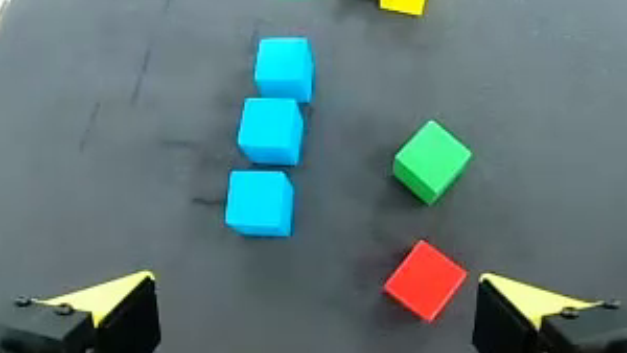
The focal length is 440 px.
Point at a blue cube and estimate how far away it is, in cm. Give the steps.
Location: (260, 205)
Endpoints: (226, 204), (291, 204)
Size in the image = 291 - 226 = 65 px
Actual size ≈ 3.5 cm
Depth = focal length · actual size / size in the image = 440 · 3.5 / 65 = 23.7 cm
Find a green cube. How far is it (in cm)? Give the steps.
Location: (431, 161)
Endpoints: (408, 142), (452, 181)
Size in the image = √((452 - 408)² + (181 - 142)²) = 59 px
Actual size ≈ 3.1 cm
Depth = focal length · actual size / size in the image = 440 · 3.1 / 59 = 23.1 cm
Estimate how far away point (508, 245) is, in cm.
22.8
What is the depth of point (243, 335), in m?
0.23
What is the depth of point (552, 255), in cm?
22.1
